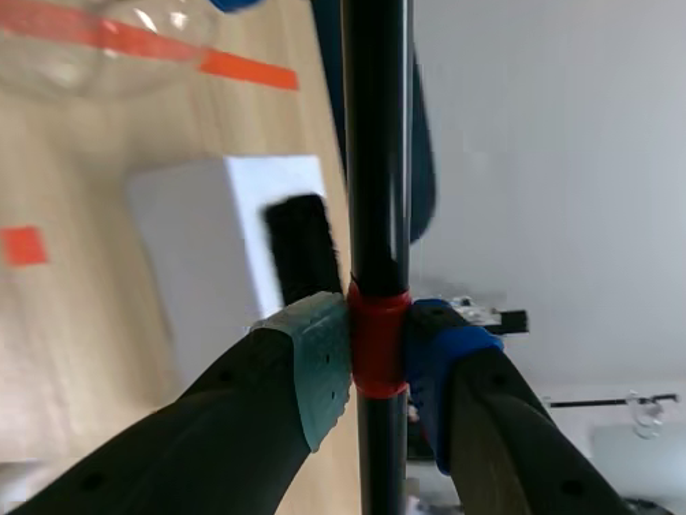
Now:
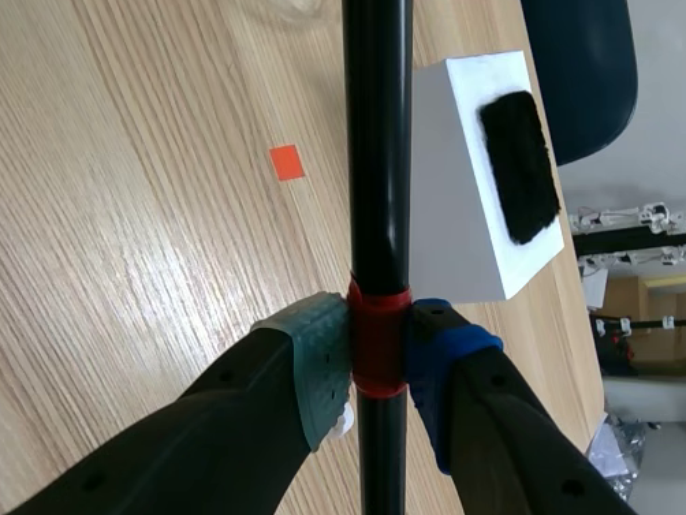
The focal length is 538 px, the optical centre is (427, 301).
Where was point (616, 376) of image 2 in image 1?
[428, 461]
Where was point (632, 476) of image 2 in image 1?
out of view
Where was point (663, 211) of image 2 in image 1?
[469, 304]
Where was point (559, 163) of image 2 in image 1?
hidden
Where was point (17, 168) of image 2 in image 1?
out of view
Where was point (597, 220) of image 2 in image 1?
hidden
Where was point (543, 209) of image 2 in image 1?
hidden
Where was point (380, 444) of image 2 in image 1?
on the gripper
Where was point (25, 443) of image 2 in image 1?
out of view
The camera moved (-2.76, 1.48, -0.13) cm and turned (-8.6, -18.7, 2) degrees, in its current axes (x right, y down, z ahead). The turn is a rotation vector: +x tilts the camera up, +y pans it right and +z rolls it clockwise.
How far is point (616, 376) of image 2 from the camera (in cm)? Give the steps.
Match in image 1: (428, 461)
Lens distortion: small
Without the rotation = (428, 461) rotated by (8.6, 18.7, -2) degrees = (612, 379)
Disparity in x = 612 − 616 = -4 px, too small to triangulate
Depth ≈ 237.4 cm
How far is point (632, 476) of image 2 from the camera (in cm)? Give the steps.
Match in image 1: out of view, so can't triangulate
Depth ≈ 214.5 cm
